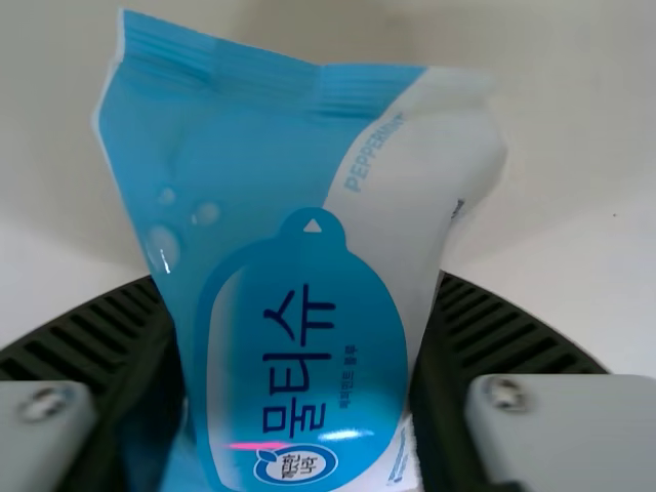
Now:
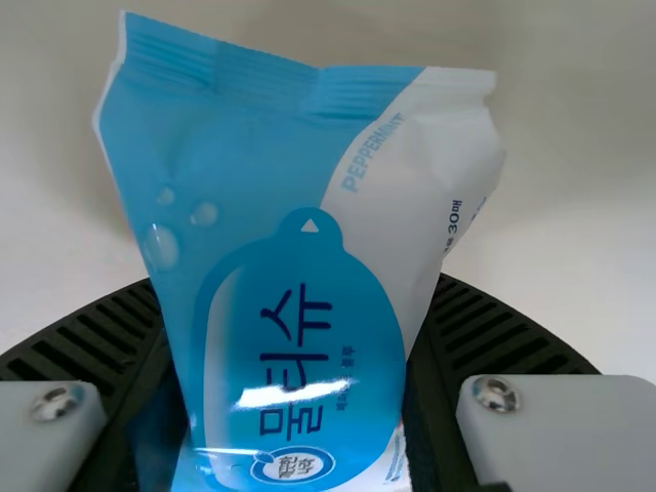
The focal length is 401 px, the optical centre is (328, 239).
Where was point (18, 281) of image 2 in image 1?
[490, 199]
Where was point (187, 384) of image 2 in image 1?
moved
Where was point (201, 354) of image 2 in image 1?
moved
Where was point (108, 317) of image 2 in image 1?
on the gripper
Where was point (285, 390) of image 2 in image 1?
moved
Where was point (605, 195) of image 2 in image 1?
out of view
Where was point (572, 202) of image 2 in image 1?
out of view
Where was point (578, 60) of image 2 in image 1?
out of view
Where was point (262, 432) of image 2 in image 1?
moved
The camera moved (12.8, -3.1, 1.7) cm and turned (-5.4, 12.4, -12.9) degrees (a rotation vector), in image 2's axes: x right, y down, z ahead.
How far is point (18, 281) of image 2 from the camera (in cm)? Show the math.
Same point in image 1: (490, 199)
Lens distortion: small
Without the rotation = (490, 199) rotated by (5.4, -12.4, 12.9) degrees = (406, 190)
Parallax in x = 406 - 18 = 388 px
Pixels from centre = 406 - 328 = 78 px
Depth = (focal length × move right - pixels from centre × move ahead) / parallax = (401 × 12.8 - 78 × 1.7) / 388 = (5132.8 - 132.6) / 388 = 5000.2 / 388 = 12.9 cm
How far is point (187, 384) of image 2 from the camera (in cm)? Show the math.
Same point in image 1: it moved, so can't triangulate
Depth by eye ≈ 8.0 cm
